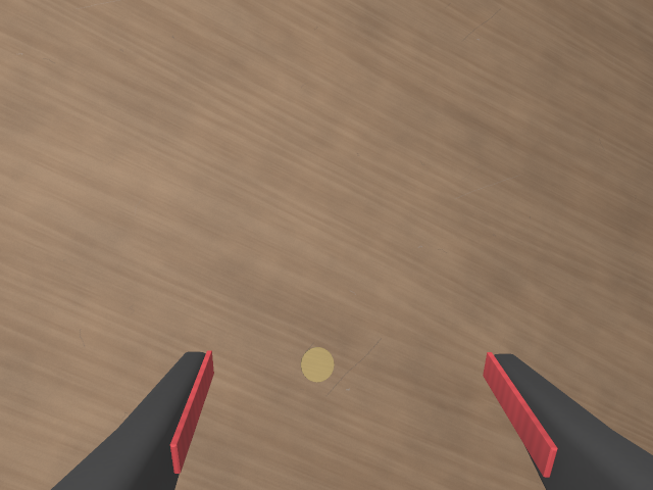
**Estimate the distance from the camera to the coin at (317, 364).
(1) 12 inches (2) 7 inches (3) 4 inches**
(1) 12 inches

**what is distance of the point at (353, 159) to the camera
(1) 13 inches (2) 22 inches (3) 66 inches (4) 38 inches**
(1) 13 inches

**Give the depth of the point at (203, 456) relative to the camera.
(1) 15 inches (2) 11 inches**
(2) 11 inches

